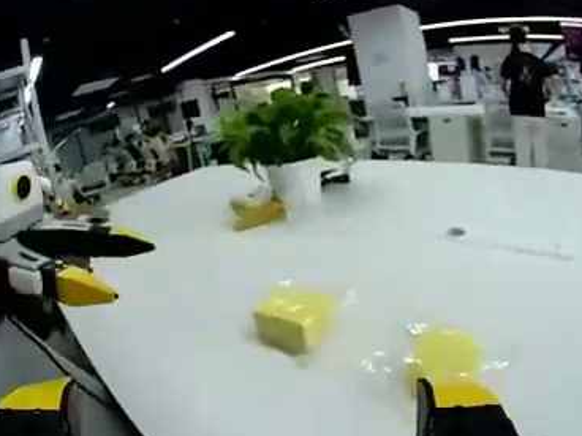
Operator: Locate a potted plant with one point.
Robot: <290, 136>
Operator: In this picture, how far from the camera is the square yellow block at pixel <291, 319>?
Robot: 379 millimetres
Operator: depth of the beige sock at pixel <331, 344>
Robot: The camera can't see the beige sock from here.
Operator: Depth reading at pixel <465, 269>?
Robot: 474 millimetres
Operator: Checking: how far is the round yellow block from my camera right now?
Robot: 279 millimetres
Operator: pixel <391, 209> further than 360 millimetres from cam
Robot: yes
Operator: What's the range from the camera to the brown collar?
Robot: There isn't a brown collar in this view.
